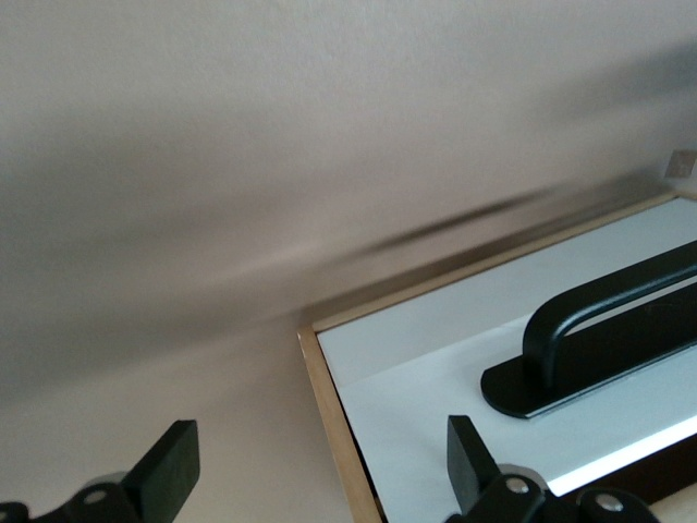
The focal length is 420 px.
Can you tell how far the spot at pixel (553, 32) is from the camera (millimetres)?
279 millimetres
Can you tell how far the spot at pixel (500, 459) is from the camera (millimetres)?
189 millimetres
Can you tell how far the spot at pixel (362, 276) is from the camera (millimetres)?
312 millimetres
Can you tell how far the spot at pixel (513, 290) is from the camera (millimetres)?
295 millimetres
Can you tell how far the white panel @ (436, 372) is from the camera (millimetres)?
245 millimetres
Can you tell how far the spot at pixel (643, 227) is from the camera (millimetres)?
322 millimetres
